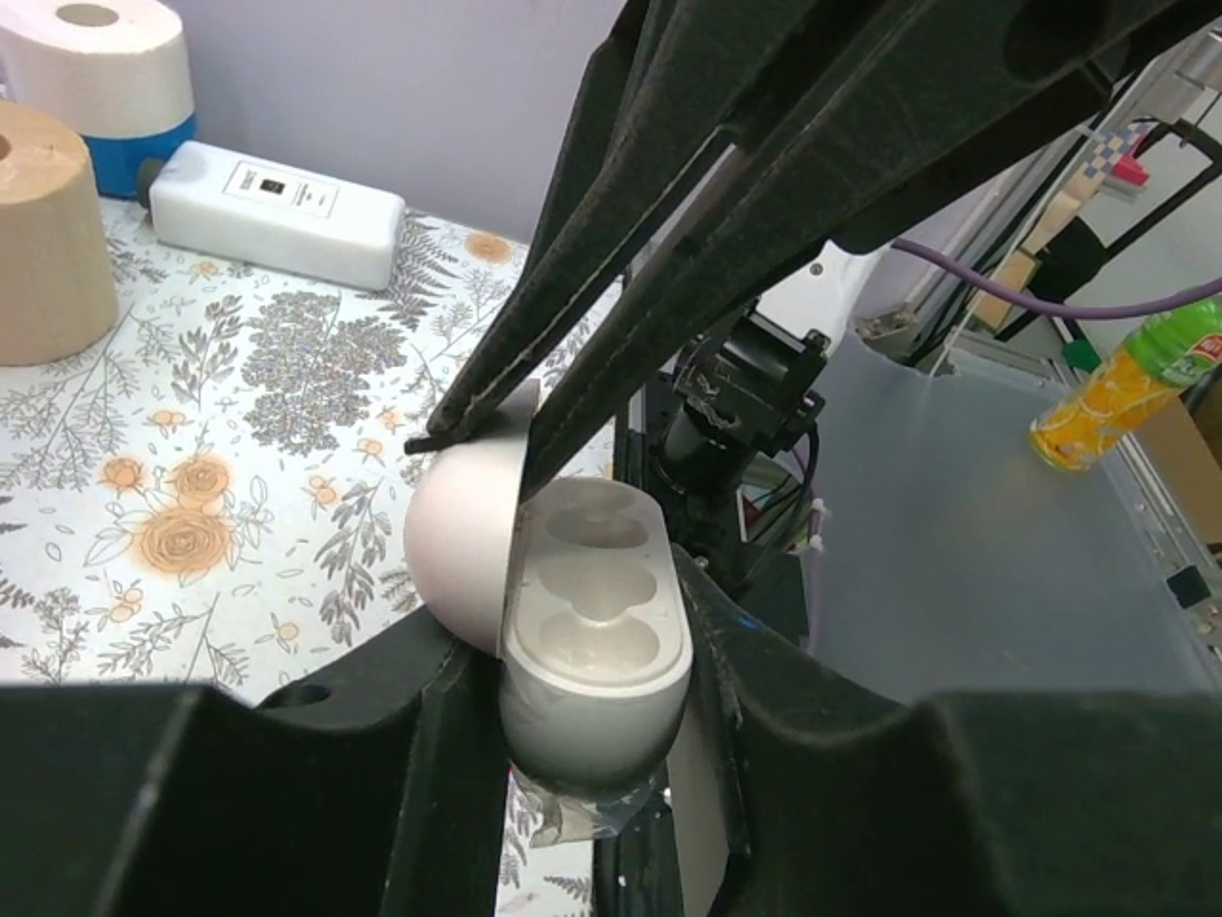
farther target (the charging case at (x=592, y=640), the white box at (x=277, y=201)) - the white box
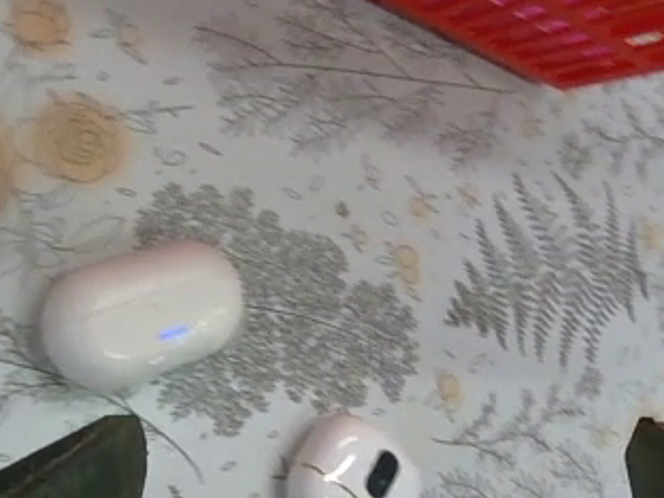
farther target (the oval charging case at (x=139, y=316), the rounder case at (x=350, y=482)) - the rounder case
